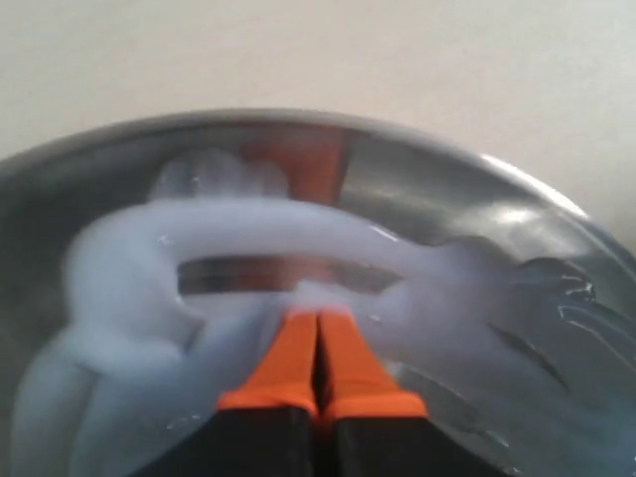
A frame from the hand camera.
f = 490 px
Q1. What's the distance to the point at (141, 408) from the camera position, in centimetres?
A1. roughly 11.9 cm

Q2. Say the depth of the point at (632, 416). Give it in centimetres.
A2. roughly 13.7 cm

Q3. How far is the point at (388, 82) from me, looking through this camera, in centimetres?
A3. roughly 12.0 cm

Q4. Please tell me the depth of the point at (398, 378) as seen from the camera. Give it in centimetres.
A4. roughly 12.7 cm

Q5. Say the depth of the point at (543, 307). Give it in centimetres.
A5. roughly 13.0 cm

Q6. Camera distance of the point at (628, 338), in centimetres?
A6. roughly 13.4 cm

